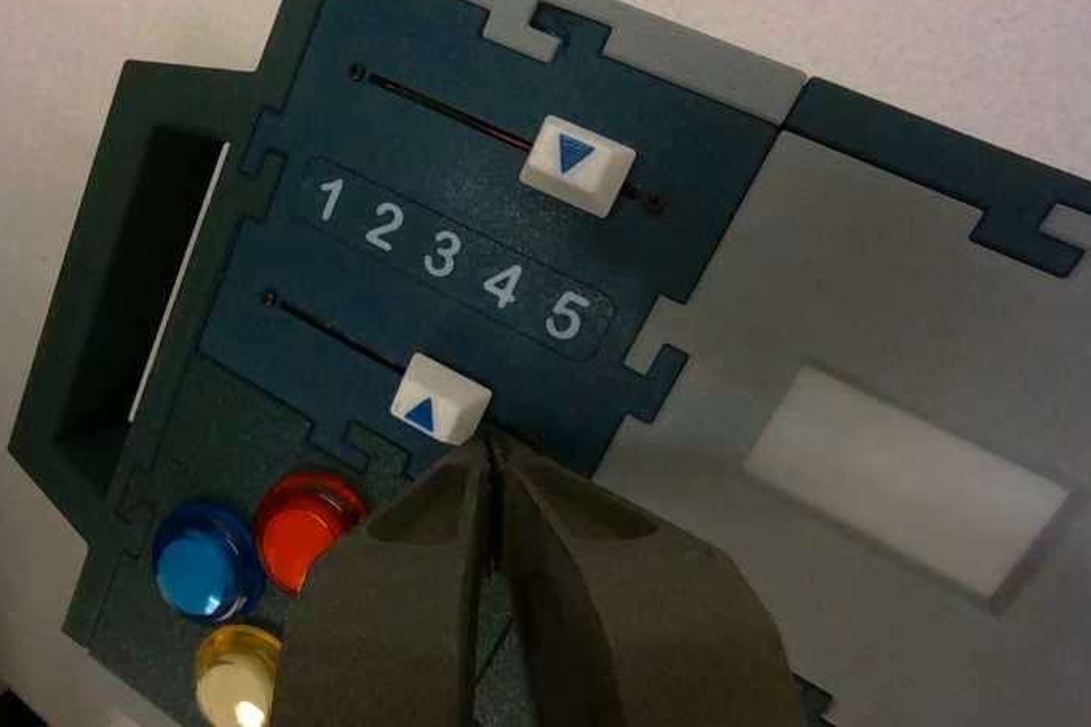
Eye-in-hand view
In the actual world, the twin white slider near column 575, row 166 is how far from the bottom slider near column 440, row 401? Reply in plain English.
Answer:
Looks like 5.4 centimeters.
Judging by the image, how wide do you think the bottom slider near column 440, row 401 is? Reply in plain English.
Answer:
Maybe 1.8 centimeters.
